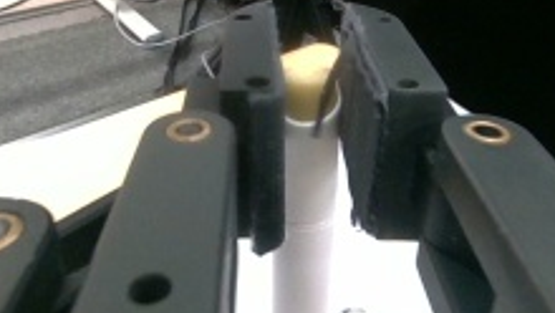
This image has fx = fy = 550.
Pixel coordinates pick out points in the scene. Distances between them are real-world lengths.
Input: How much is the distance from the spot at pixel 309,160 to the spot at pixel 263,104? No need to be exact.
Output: ~28 millimeters.
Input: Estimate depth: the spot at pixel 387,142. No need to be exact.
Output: ~87 millimeters.
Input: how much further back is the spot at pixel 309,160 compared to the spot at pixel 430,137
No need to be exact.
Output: ~25 millimeters.
